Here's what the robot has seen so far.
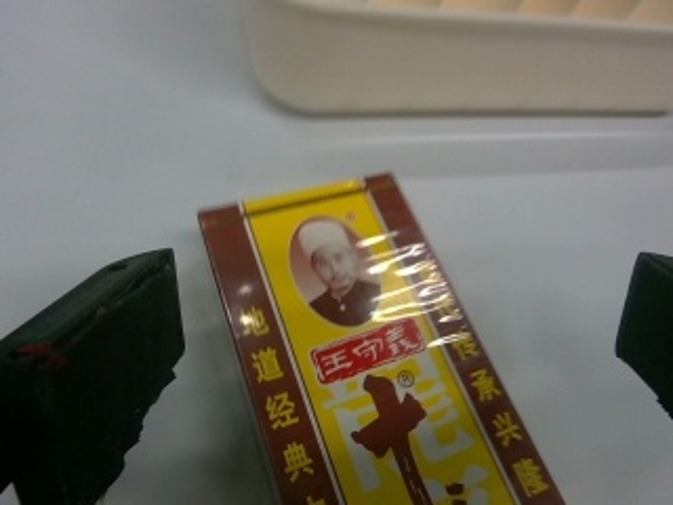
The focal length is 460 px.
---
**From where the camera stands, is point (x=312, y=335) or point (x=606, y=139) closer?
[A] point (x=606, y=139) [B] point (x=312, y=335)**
[B] point (x=312, y=335)

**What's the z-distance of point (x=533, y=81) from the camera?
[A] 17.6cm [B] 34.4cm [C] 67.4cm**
[A] 17.6cm

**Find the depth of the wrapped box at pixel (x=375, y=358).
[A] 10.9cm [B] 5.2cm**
[A] 10.9cm

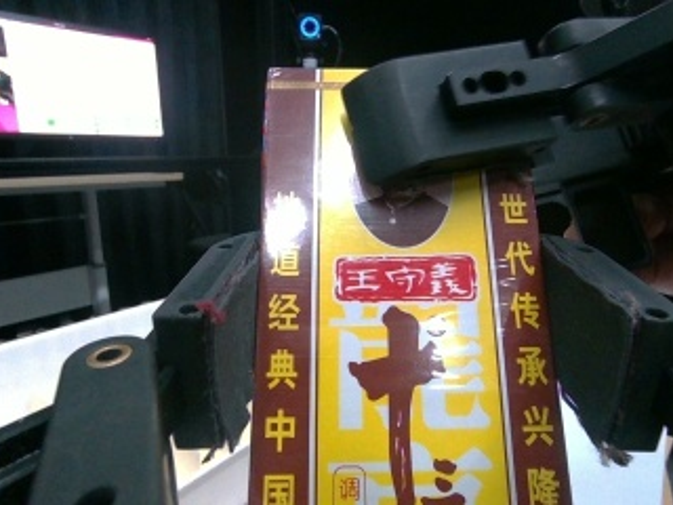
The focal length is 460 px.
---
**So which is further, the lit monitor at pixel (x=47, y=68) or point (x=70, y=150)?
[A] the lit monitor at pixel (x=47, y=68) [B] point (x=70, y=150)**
[B] point (x=70, y=150)

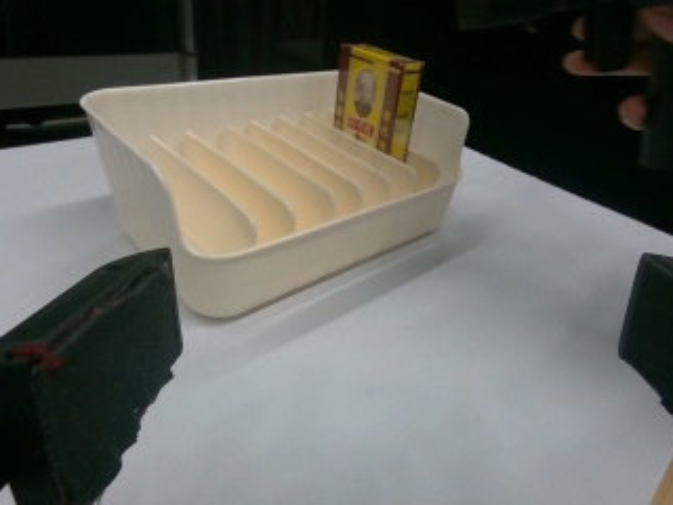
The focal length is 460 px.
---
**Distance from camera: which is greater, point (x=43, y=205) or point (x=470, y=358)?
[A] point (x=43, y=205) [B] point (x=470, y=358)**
[A] point (x=43, y=205)

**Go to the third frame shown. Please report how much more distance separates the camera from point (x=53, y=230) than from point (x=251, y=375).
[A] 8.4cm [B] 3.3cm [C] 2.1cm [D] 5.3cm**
[A] 8.4cm

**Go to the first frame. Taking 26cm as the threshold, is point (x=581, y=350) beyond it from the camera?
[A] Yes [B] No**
[B] No

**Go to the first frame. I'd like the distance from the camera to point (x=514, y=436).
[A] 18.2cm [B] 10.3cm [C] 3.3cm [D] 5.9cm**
[B] 10.3cm

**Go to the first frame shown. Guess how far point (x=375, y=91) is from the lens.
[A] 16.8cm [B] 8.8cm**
[A] 16.8cm

